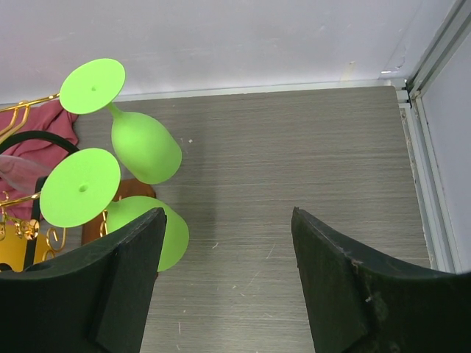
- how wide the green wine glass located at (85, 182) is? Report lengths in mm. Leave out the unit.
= 75
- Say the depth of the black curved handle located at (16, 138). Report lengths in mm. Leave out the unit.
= 306
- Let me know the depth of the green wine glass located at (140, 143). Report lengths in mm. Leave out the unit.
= 363
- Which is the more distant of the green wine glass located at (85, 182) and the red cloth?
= red cloth
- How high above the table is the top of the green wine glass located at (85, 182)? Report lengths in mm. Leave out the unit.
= 274
